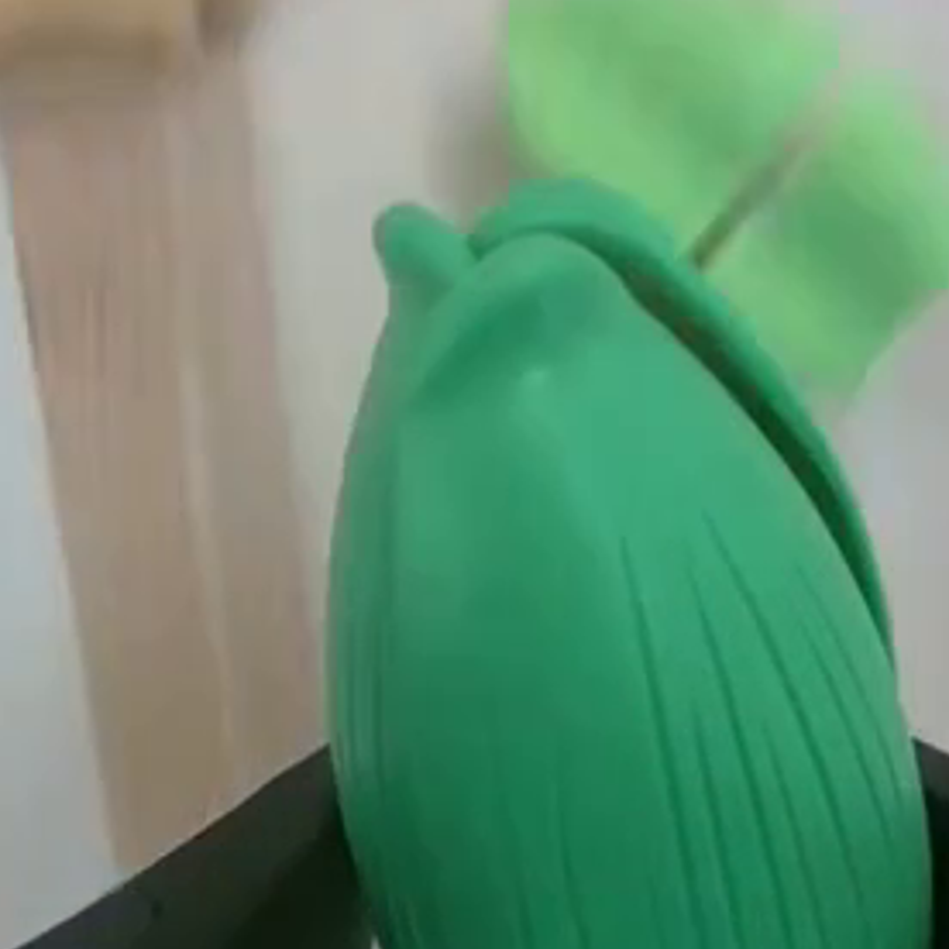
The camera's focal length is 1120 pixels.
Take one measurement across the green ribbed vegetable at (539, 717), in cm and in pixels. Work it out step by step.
Actual size ≈ 4.1 cm
Endpoints: (335, 755), (893, 654)
Apparent size = √((893 - 335)² + (755 - 654)²) = 567 px
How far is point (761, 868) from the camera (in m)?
0.072
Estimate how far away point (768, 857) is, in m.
0.072
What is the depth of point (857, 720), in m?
0.076
